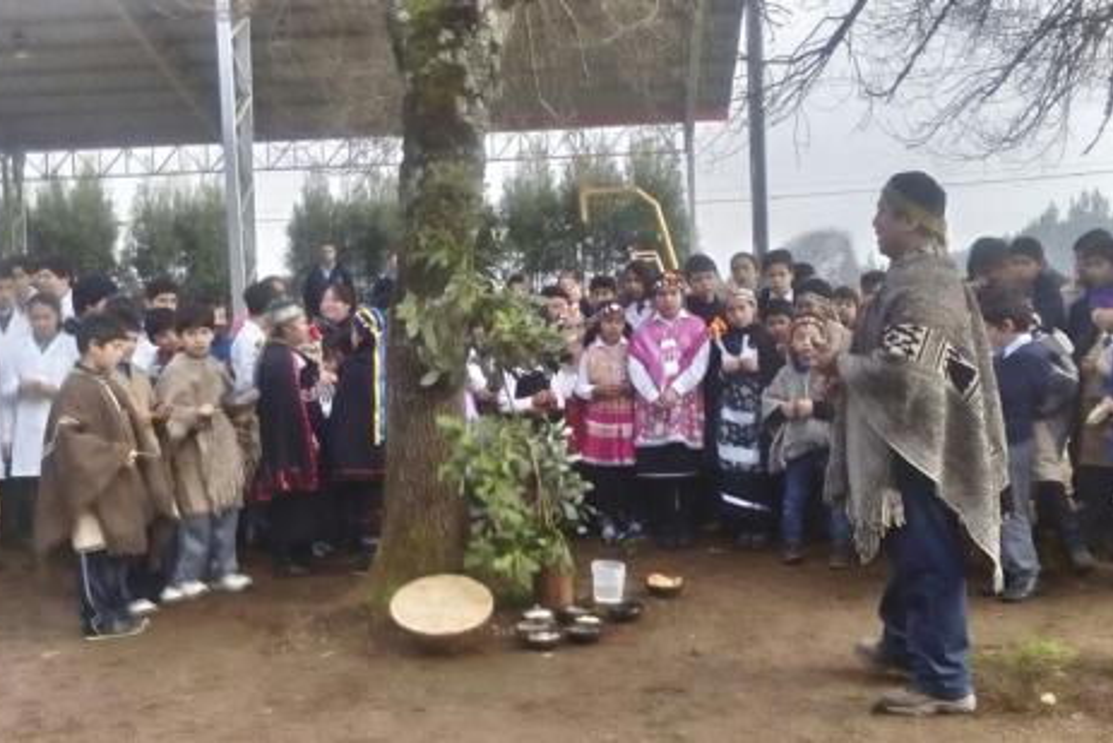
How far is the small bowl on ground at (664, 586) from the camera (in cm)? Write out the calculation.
Edge pixels: (644, 580), (683, 587)
True size ≈ 22.0 cm
Apparent size = √((683 - 644)² + (587 - 580)²) = 40 px
Focal length ≈ 1270 px
Depth = focal length × true size / apparent size = 1270 × 22.0 / 40 = 698.5 cm
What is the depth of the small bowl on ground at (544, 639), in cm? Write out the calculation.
Edge pixels: (520, 639), (563, 639)
True size ≈ 21.1 cm
Apparent size = 563 - 520 = 43 px
Depth = focal length × true size / apparent size = 1270 × 21.1 / 43 = 623.2 cm
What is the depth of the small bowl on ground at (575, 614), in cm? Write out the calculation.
Edge pixels: (554, 617), (602, 618)
True size ≈ 24.5 cm
Apparent size = √((602 - 554)² + (618 - 617)²) = 48 px
Depth = focal length × true size / apparent size = 1270 × 24.5 / 48 = 648.2 cm
